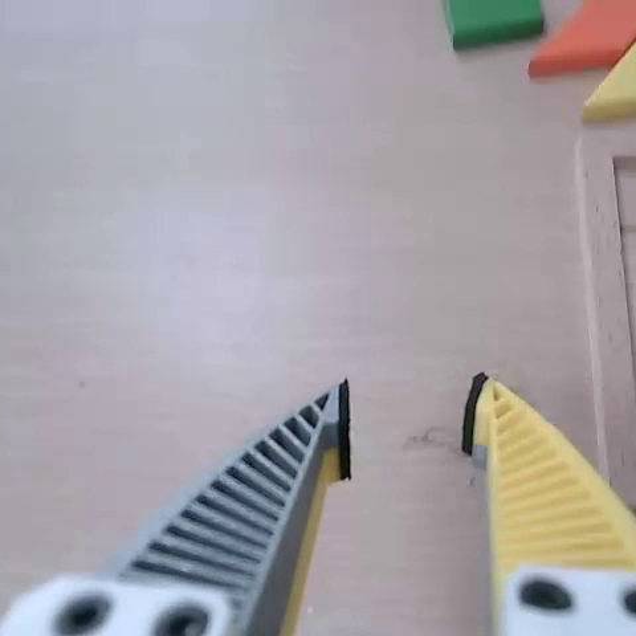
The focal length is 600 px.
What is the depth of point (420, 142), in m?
0.22
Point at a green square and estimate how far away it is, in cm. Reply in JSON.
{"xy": [478, 23], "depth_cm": 22.6}
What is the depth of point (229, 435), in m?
0.18
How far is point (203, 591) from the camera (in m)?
0.07
